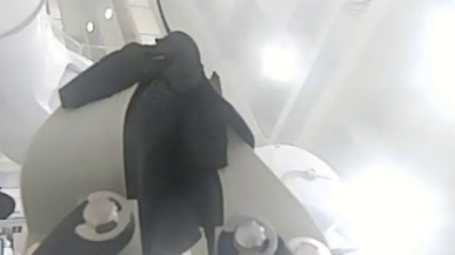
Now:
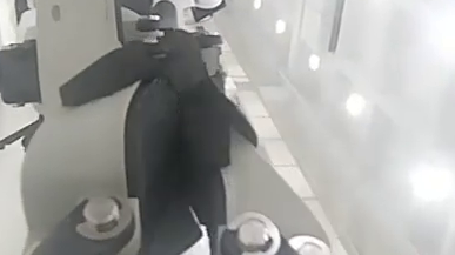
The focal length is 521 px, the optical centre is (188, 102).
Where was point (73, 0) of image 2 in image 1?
moved
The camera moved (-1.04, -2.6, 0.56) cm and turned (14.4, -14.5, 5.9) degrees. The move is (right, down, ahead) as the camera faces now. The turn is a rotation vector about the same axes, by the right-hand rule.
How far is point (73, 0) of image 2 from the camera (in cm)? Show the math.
Same point in image 1: it moved, so can't triangulate
Depth ~ 15.7 cm
